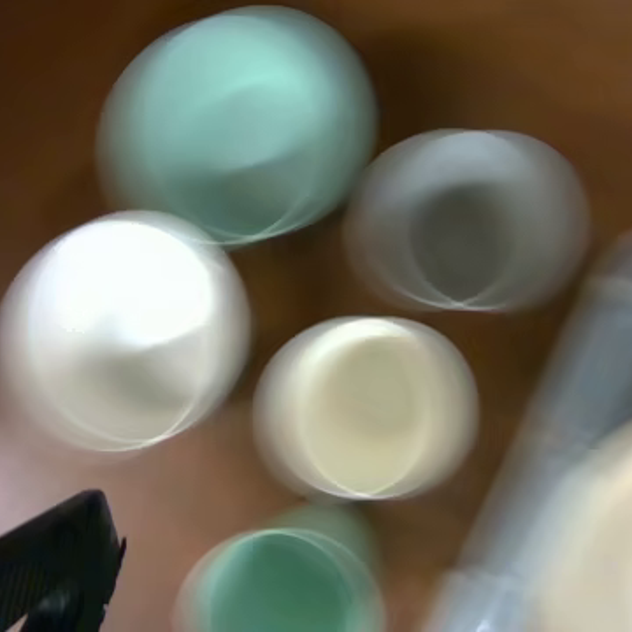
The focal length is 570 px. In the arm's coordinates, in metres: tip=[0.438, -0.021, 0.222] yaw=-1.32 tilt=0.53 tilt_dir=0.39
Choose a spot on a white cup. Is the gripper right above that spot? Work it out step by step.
White cup: at (367, 409)
Spot straight below the gripper: (425, 405)
Offset right in the picture ≈ -0.033 m
Offset up in the picture ≈ -0.003 m
Picture right, in the arm's axes = (cos(yaw), sin(yaw)) = (cos(-1.32), sin(-1.32)) = (0.248, -0.969)
Picture up, in the arm's axes = (-sin(yaw), cos(yaw)) = (0.969, 0.248)
Move = offset right * picture right + offset up * picture up = -0.033 * (0.248, -0.969) + (-0.003) * (0.969, 0.248) = (-0.011, 0.031) m
Target = tip + move = (0.438, -0.021) + (-0.011, 0.031) = (0.427, 0.010) m
Length of the move = sqrt((-0.011)^2 + 0.031^2) = 0.033 m
Lined up (within 0.02 m)? 0.033 >= 0.02, so no
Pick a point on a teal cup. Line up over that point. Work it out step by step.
Teal cup: at (281, 580)
Spot straight below the gripper: (425, 405)
Offset right in the picture ≈ -0.076 m
Offset up in the picture ≈ -0.095 m
Picture right, in the arm's axes = (cos(yaw), sin(yaw)) = (cos(-1.32), sin(-1.32)) = (0.248, -0.969)
Picture up, in the arm's axes = (-sin(yaw), cos(yaw)) = (0.969, 0.248)
Move = offset right * picture right + offset up * picture up = -0.076 * (0.248, -0.969) + (-0.095) * (0.969, 0.248) = (-0.111, 0.050) m
Target = tip + move = (0.438, -0.021) + (-0.111, 0.050) = (0.327, 0.029) m
Length of the move = sqrt((-0.111)^2 + 0.050^2) = 0.122 m
Lined up already (within 0.02 m)? 0.122 >= 0.02, so no
